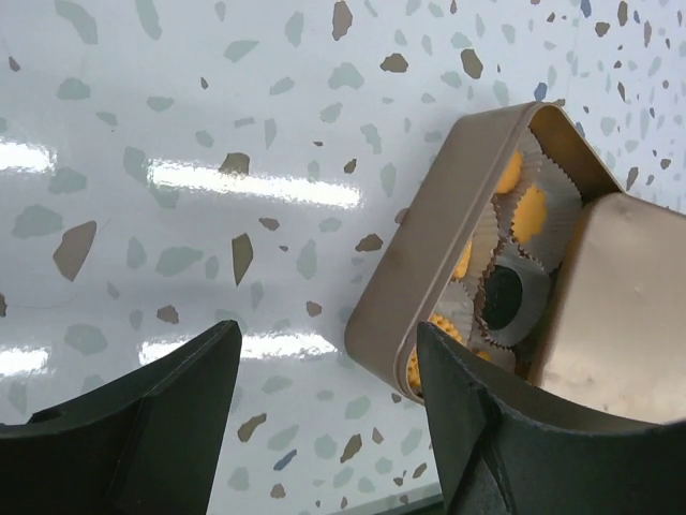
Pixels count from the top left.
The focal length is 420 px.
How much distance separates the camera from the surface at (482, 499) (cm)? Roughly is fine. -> 8 cm.
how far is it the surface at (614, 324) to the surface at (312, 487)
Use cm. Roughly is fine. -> 22 cm.
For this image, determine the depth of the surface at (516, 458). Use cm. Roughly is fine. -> 6 cm.
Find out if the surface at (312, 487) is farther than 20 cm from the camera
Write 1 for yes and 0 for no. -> 1
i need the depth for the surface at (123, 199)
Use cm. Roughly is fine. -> 19 cm.
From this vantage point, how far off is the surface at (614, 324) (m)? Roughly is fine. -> 0.28 m.
